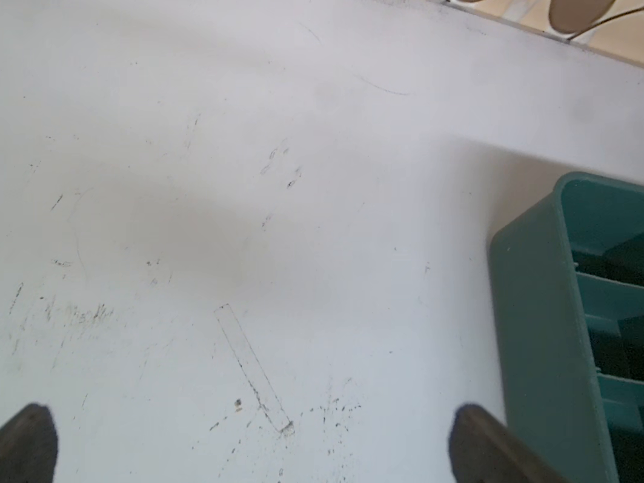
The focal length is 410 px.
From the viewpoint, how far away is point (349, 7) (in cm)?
43.0

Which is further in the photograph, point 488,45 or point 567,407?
point 488,45

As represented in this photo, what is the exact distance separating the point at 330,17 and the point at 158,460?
0.401 m

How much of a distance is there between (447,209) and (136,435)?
0.952ft

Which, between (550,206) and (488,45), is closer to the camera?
(550,206)

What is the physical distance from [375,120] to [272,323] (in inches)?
8.03

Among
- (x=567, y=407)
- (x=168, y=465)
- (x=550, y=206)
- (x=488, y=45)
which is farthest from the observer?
(x=488, y=45)

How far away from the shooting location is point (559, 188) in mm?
307

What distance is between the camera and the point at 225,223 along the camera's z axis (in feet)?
1.007

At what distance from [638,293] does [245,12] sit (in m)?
0.391

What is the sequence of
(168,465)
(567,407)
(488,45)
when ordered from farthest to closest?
(488,45) → (567,407) → (168,465)

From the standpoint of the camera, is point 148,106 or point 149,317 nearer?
point 149,317

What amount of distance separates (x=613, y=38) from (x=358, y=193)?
16.34 inches

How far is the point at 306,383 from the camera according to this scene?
28.9 centimetres

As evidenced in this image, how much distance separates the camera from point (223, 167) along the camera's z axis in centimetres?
32.3

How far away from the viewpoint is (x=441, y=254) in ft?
1.172

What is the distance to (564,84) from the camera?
48.1 centimetres

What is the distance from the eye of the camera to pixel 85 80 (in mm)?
309

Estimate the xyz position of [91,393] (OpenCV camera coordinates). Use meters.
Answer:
(-0.145, 0.089, 0.244)

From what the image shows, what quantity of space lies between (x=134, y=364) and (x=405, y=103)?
0.321m

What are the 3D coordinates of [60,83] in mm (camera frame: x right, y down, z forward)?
(-221, -124, 302)

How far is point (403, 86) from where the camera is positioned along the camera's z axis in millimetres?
413

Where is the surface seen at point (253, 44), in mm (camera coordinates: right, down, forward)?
(-68, -180, 375)
